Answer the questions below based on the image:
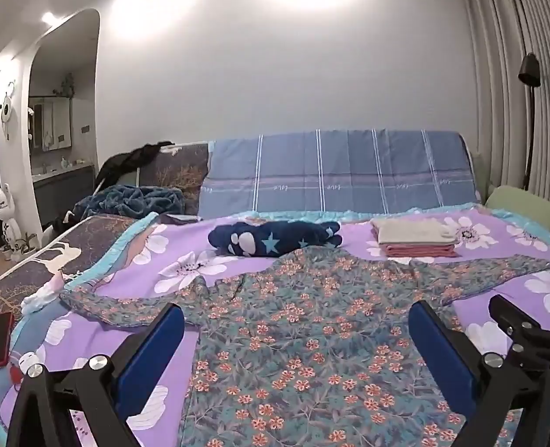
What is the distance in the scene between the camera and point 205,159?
1.456 metres

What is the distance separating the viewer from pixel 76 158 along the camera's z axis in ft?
10.306

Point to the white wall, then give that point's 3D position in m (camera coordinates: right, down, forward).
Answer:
(283, 83), at (0.039, -0.846, 1.475)

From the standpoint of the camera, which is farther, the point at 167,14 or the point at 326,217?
the point at 167,14

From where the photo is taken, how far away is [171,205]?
131.1cm

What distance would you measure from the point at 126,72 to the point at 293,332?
6.753ft

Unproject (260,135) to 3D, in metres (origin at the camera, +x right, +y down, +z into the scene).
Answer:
(-0.083, -0.491, 1.455)

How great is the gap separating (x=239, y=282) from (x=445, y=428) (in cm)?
49.1

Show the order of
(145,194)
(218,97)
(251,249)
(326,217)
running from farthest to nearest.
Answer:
1. (218,97)
2. (145,194)
3. (326,217)
4. (251,249)

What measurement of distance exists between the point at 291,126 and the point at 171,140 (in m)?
0.780

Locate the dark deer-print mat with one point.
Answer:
(16, 280)

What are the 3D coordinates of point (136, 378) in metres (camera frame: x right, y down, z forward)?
(-0.047, 0.051, 0.070)

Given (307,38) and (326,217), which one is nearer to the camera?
(326,217)

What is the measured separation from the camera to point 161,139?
162.9cm

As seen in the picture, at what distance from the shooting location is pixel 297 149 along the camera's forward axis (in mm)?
1379

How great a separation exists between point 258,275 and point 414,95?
1531 mm

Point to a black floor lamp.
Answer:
(529, 70)

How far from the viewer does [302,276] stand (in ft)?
1.968

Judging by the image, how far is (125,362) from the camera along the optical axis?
70mm

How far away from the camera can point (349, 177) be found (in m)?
1.301
